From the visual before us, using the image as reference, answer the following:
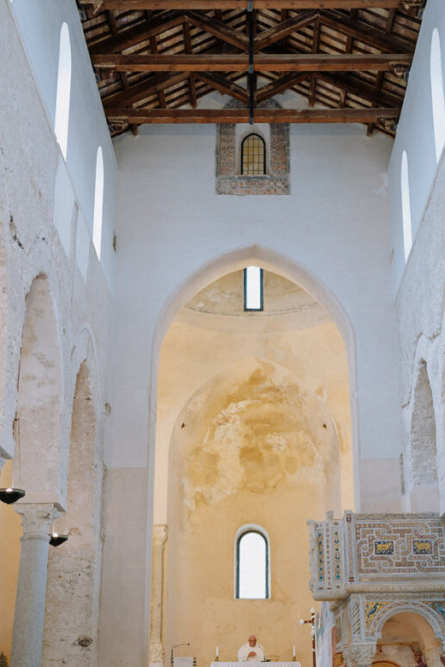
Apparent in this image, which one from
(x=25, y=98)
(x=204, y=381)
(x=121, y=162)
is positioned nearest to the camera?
(x=25, y=98)

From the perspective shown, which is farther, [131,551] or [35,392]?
[131,551]

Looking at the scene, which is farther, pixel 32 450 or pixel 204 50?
pixel 204 50

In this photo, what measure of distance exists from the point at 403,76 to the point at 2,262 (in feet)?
30.6

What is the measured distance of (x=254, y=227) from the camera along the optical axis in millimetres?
19089

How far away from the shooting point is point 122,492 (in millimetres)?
17100

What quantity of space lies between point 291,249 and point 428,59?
16.7 ft

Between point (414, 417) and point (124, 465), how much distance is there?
17.1ft

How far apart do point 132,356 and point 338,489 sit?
7647 millimetres

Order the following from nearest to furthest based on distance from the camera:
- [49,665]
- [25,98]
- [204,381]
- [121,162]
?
[25,98]
[49,665]
[121,162]
[204,381]

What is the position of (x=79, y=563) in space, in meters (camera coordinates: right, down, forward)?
(-2.37, 3.81, 15.88)

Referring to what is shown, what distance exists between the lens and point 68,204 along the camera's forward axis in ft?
46.7

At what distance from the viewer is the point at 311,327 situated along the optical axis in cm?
2385

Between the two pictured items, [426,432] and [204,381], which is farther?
[204,381]

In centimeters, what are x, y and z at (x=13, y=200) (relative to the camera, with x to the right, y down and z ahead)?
(-232, -147, 1094)

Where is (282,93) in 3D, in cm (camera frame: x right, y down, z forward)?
(124, -491, 2012)

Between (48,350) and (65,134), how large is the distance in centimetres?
330

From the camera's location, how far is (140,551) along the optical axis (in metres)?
16.7

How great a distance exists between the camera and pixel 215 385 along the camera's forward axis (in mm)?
24751

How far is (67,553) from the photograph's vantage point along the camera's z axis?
15934 millimetres

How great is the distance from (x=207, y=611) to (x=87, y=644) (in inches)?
383

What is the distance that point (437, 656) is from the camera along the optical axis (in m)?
14.4

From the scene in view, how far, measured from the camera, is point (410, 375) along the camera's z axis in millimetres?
16311
